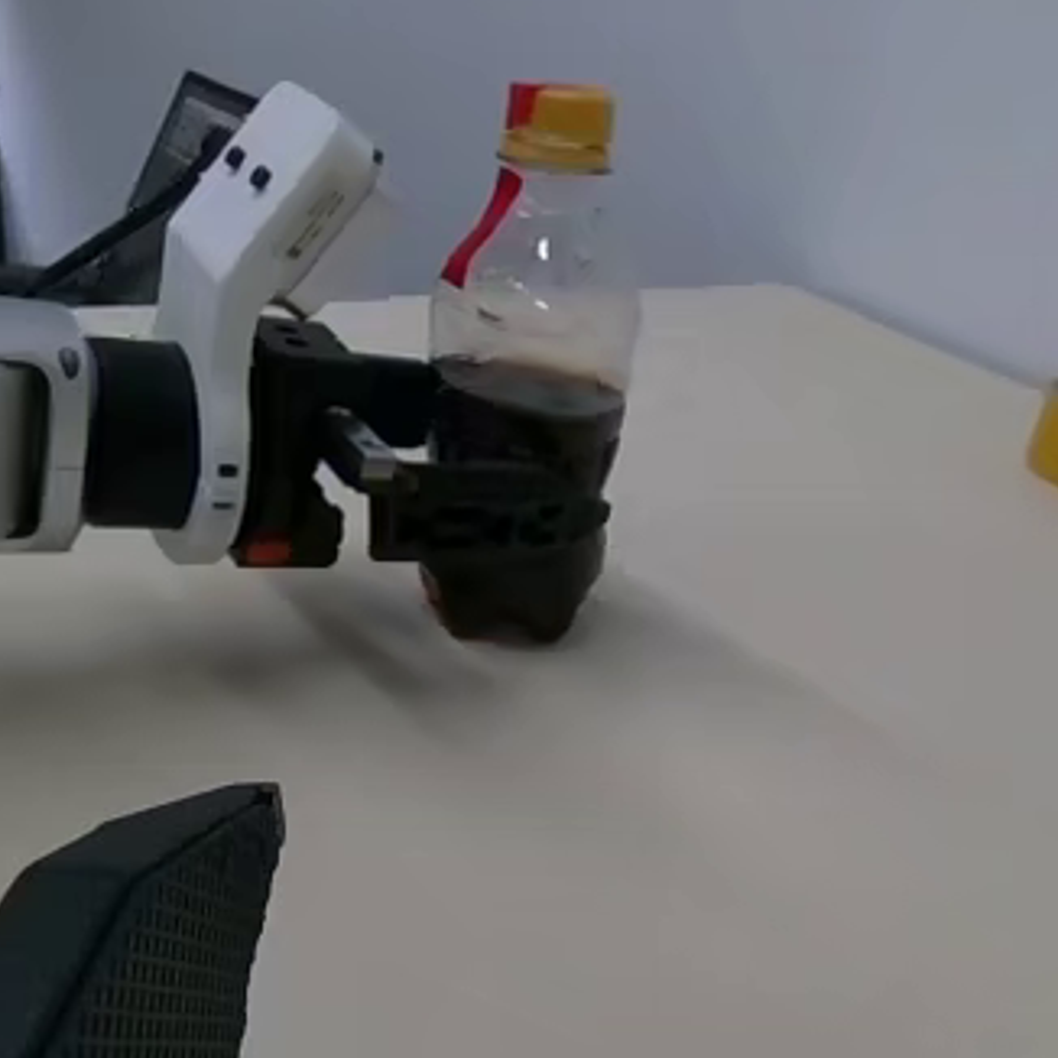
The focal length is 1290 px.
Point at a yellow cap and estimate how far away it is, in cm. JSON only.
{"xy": [556, 131], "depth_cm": 34.5}
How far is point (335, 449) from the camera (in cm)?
34.5
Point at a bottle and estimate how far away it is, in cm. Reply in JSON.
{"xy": [537, 303], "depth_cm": 35.1}
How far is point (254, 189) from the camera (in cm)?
30.7
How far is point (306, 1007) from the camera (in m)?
0.265
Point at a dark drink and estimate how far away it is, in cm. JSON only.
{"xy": [507, 410], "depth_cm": 35.8}
